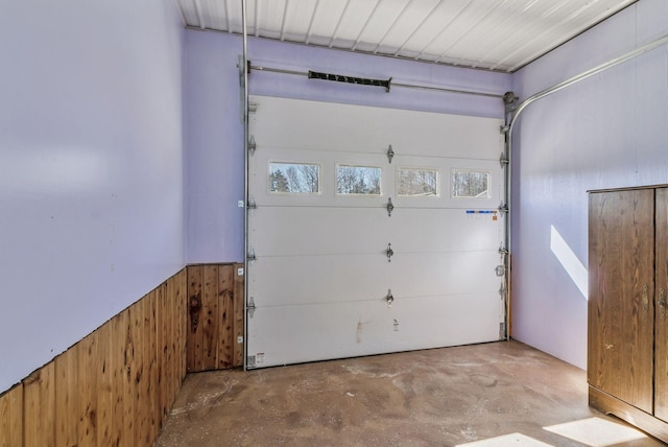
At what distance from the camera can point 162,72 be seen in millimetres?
2027

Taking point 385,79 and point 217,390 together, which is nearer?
point 217,390

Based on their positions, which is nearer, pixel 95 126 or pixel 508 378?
pixel 95 126

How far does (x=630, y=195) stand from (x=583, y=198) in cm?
81

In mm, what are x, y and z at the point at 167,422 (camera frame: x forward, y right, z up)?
(2102, -1119, -1336)

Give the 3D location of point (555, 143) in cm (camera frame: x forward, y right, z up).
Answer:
(310, 220, 79)

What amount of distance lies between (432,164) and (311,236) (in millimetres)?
1518

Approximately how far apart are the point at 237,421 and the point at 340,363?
3.72 feet

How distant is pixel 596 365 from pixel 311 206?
2563mm

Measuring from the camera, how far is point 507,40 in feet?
9.89

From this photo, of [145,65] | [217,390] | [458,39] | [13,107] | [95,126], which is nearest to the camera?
[13,107]

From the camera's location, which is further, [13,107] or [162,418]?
[162,418]

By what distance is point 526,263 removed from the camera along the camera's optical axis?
3.46 meters

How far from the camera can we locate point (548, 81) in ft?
10.5

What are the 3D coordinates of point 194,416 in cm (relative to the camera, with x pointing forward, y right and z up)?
(218, -97, -134)

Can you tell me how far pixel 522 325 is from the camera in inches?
139

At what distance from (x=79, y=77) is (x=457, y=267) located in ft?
11.2

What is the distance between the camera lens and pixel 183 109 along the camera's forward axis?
2.69 meters

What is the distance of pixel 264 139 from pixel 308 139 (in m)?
0.42

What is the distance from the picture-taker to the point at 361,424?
210cm

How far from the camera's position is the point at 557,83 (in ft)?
10.2

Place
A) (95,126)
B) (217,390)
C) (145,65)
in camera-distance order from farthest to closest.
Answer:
(217,390)
(145,65)
(95,126)

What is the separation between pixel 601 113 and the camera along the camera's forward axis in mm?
2689
